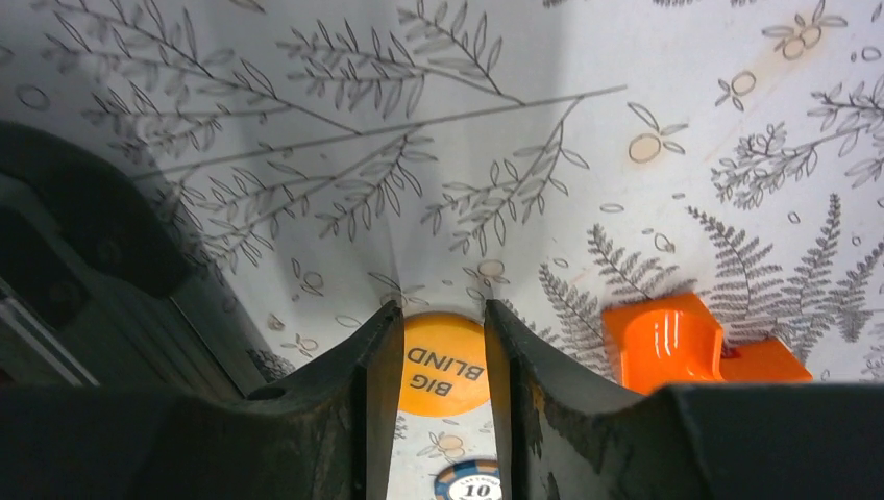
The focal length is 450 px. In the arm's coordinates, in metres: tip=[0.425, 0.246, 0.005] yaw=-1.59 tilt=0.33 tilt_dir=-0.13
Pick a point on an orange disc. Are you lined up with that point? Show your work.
Orange disc: pixel (443, 372)
Spot straight below the gripper: (443, 307)
Gap right in the picture ≈ -0.001 m
Gap up in the picture ≈ -0.026 m
Picture right, in the arm's axes = (cos(yaw), sin(yaw)) = (cos(-1.59), sin(-1.59)) = (-0.019, -1.000)
Picture up, in the arm's axes = (-sin(yaw), cos(yaw)) = (1.000, -0.019)
Move = gap right × picture right + gap up × picture up = -0.001 × (-0.019, -1.000) + (-0.026) × (1.000, -0.019) = (-0.026, 0.001) m
New position = tip + move = (0.425, 0.246) + (-0.026, 0.001) = (0.399, 0.247) m
Distance to move = √((-0.026)² + 0.001²) = 0.026 m
Lined up (within 0.02 m)? 0.026 ≥ 0.02, so no
